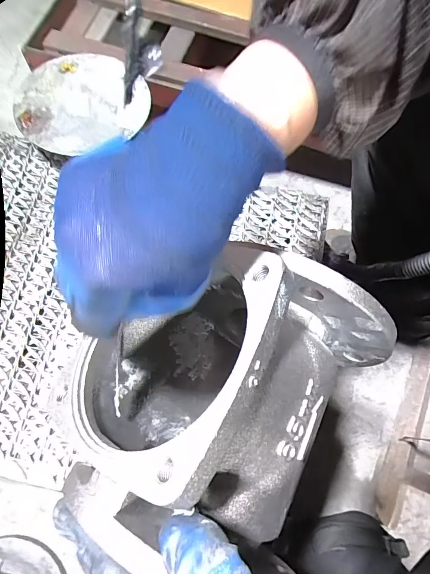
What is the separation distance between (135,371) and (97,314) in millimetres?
122

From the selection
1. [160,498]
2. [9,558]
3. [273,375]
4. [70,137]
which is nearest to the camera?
[160,498]

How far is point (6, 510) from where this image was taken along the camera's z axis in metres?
0.508

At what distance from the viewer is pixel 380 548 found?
0.424 meters

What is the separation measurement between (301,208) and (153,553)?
1.267 ft

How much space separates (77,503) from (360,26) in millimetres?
279

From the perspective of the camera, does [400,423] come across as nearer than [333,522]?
No

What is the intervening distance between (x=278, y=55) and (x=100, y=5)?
0.742 meters

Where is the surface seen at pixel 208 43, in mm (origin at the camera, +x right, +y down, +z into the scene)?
(-14, -485, 715)

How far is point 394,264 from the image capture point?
0.382 meters

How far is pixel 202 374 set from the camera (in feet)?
1.087

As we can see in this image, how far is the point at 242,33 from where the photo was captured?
68.4cm

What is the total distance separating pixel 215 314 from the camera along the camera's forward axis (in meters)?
0.315

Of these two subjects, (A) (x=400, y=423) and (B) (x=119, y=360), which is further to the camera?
(A) (x=400, y=423)

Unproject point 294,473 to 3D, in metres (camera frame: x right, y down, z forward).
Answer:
(0.052, 0.122, 0.235)

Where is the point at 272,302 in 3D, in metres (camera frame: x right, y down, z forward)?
(0.031, 0.008, 0.193)

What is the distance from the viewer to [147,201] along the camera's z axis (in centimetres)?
17.0

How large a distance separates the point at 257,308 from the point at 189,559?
0.121 meters

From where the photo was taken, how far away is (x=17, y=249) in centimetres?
43.4

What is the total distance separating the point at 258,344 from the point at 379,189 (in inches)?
11.63

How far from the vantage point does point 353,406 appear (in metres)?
0.568

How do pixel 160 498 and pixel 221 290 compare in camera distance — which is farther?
pixel 221 290

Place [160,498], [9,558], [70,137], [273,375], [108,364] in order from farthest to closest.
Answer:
[9,558], [70,137], [108,364], [273,375], [160,498]
